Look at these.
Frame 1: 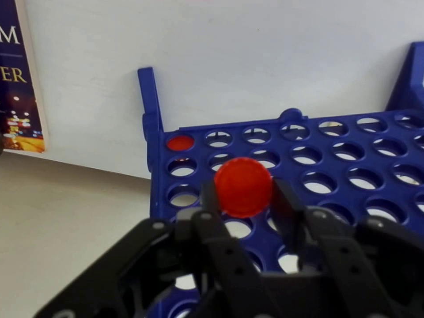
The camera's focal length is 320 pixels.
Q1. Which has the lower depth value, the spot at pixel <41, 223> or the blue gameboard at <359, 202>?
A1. the blue gameboard at <359, 202>

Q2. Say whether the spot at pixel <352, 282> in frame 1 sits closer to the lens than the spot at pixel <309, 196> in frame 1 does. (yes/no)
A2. yes

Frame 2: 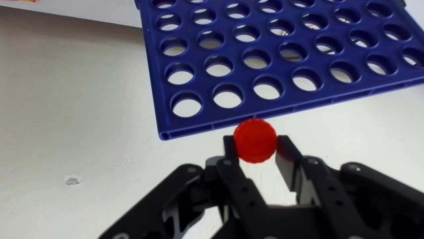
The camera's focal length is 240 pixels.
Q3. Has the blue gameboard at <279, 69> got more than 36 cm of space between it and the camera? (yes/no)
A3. no

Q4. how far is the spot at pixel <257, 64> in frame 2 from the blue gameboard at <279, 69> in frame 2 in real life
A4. 2.4 cm

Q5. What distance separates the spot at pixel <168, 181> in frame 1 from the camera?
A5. 25.2 cm

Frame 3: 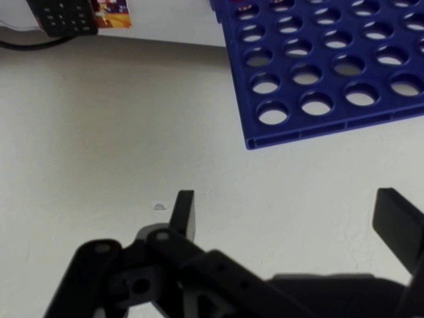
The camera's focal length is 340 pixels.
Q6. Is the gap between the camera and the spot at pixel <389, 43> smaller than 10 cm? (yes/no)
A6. no

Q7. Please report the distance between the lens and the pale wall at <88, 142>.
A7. 41.4 cm

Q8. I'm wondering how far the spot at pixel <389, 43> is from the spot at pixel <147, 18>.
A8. 28.1 cm

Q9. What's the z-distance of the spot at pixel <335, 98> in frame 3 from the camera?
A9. 26.0 cm

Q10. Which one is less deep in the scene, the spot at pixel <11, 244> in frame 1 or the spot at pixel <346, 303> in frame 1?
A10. the spot at pixel <346, 303> in frame 1

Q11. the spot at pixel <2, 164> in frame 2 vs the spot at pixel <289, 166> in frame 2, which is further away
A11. the spot at pixel <2, 164> in frame 2

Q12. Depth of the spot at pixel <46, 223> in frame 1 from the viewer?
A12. 36.2 cm

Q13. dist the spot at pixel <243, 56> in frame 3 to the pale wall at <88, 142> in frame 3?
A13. 22.4 cm

